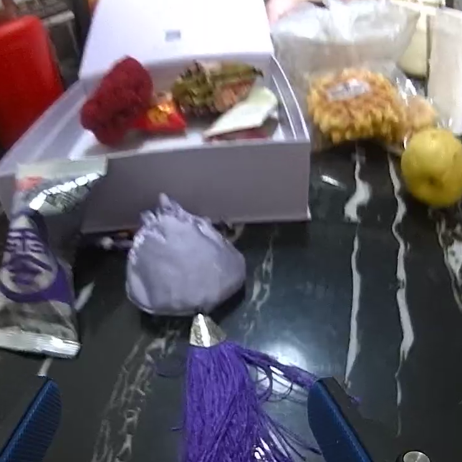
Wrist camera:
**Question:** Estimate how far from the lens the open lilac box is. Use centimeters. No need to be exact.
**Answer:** In this image, the depth of the open lilac box is roughly 24 centimetres.

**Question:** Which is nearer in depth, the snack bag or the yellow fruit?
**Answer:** Of the snack bag and the yellow fruit, the shallower in depth is the yellow fruit.

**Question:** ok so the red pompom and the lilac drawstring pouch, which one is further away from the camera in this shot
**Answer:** Measured from the camera, the farther of the red pompom and the lilac drawstring pouch is the red pompom.

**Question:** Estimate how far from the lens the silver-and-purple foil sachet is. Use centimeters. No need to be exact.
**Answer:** From the viewpoint of this photo, the silver-and-purple foil sachet is 20 centimetres away.

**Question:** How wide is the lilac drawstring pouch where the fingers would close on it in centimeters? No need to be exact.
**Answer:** The breadth of the lilac drawstring pouch is about 6 centimetres.

